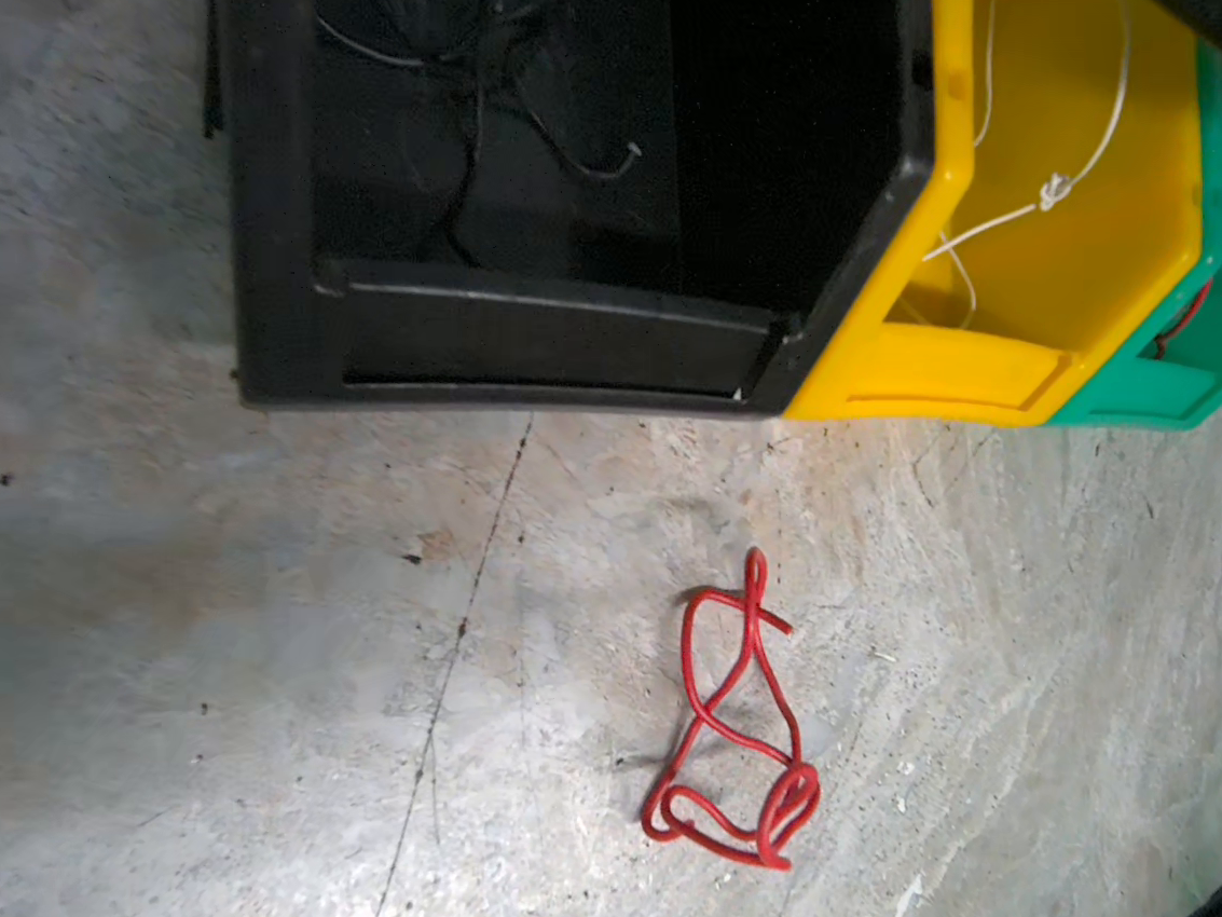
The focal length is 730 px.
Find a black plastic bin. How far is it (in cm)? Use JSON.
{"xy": [737, 41], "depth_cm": 17.7}
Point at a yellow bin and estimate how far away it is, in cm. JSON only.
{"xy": [1082, 265], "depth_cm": 23.4}
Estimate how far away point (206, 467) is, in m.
0.143
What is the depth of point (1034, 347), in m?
0.226
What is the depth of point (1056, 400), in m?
0.245
